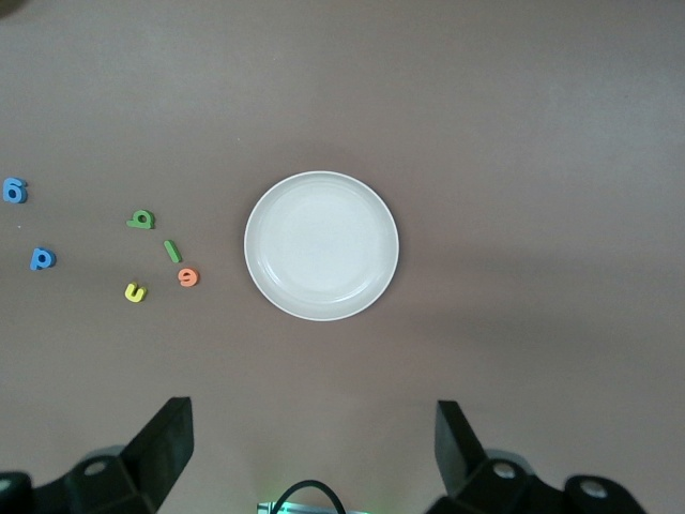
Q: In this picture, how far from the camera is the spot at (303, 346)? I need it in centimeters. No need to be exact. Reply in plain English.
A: The spot at (303, 346) appears at a camera distance of 60 centimetres.
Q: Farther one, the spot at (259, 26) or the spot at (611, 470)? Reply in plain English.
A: Of the spot at (259, 26) and the spot at (611, 470), the more remote from the camera is the spot at (611, 470).
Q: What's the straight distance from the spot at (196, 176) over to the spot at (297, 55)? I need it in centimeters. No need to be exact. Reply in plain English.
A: The actual distance between the spot at (196, 176) and the spot at (297, 55) is close to 20 centimetres.
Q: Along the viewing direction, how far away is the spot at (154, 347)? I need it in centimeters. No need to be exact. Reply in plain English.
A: Seen from the camera, the spot at (154, 347) lies at a depth of 60 centimetres.
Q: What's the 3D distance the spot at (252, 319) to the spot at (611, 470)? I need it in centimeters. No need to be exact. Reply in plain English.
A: Measured in 3D, the distance from the spot at (252, 319) to the spot at (611, 470) is 60 centimetres.
